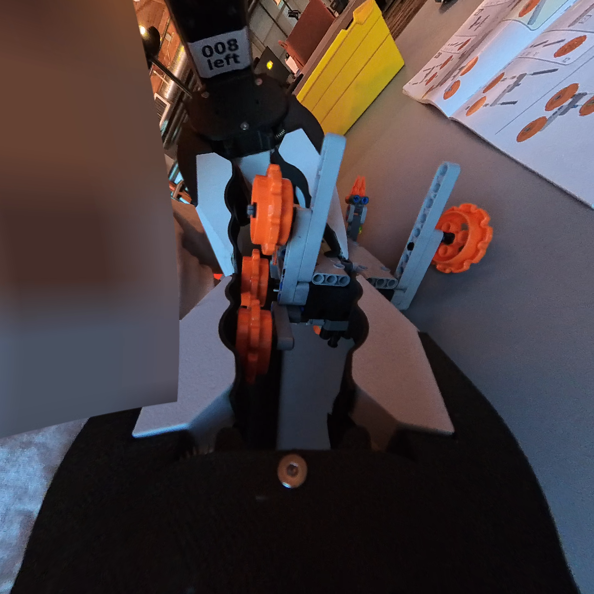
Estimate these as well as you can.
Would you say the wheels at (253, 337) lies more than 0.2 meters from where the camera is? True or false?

false

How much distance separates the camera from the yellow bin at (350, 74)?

about 0.425 meters

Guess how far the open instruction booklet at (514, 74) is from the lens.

about 0.190 meters

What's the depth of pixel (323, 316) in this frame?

about 0.145 meters

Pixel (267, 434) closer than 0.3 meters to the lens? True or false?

true

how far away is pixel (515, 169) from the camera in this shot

about 0.158 meters

